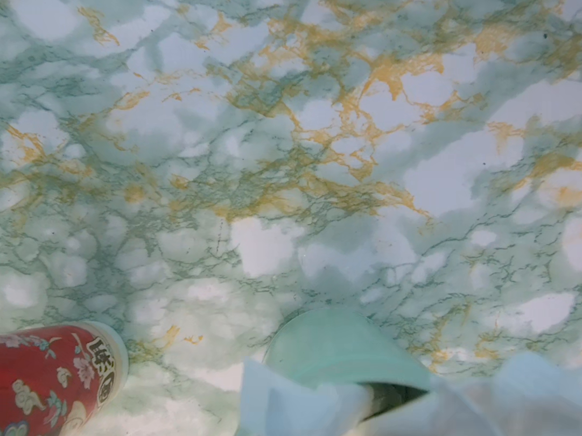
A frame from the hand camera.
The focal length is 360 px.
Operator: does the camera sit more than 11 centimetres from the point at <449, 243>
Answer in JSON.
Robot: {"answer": true}
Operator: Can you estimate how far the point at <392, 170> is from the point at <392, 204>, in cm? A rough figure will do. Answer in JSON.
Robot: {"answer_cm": 2}
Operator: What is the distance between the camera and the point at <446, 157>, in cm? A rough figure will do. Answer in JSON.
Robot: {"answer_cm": 27}
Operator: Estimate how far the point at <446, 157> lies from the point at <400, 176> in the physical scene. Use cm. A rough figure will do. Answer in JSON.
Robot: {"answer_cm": 4}
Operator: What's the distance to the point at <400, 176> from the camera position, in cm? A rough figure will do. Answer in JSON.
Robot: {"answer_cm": 27}
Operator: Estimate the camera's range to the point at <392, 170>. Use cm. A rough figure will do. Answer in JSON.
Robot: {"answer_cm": 27}
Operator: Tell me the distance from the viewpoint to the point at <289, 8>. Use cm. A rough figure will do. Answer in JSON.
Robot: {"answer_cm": 29}
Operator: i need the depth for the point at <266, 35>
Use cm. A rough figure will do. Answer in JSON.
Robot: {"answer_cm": 28}
